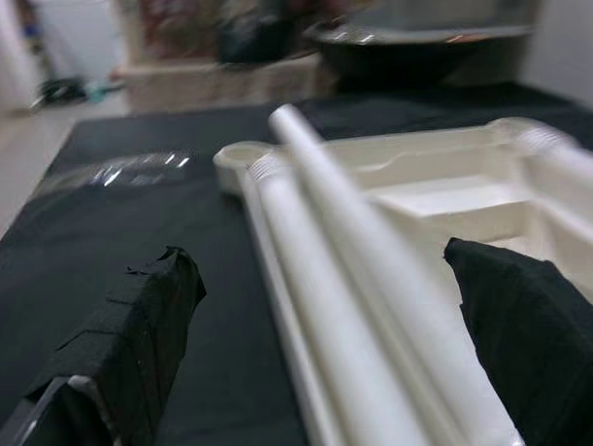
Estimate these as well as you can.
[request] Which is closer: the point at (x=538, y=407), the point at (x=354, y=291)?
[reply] the point at (x=538, y=407)
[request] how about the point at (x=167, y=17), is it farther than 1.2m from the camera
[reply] no
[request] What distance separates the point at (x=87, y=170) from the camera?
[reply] 0.434m
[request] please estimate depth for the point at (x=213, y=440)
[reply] 0.182m
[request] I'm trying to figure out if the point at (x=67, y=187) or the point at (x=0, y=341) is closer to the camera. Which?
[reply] the point at (x=0, y=341)
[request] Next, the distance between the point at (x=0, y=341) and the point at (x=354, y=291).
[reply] 0.217m
